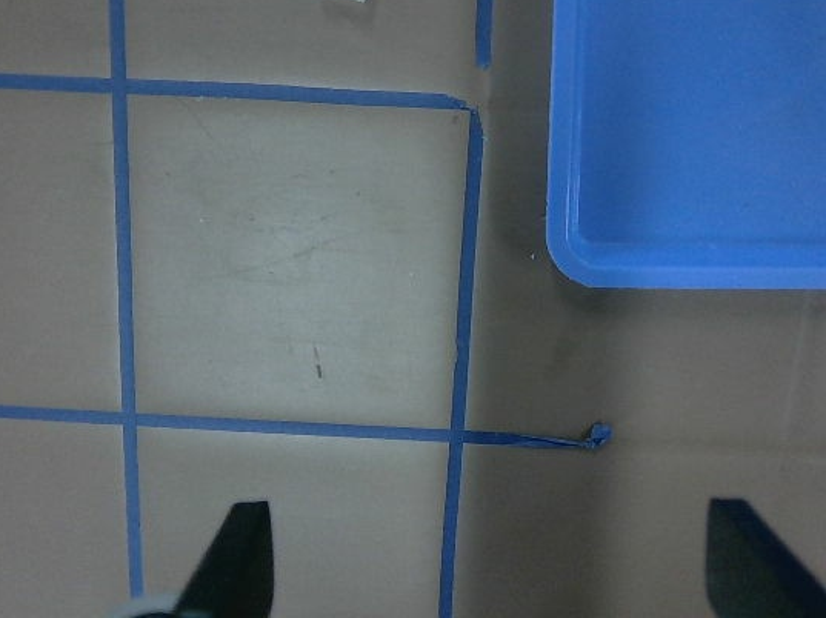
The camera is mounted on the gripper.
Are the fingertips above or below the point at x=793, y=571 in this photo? Above
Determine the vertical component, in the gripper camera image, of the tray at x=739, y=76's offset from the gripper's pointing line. Up 14.0 centimeters
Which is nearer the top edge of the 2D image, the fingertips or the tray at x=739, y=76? The tray at x=739, y=76
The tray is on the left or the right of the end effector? Right
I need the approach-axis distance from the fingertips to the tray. Roughly 32.1 centimeters
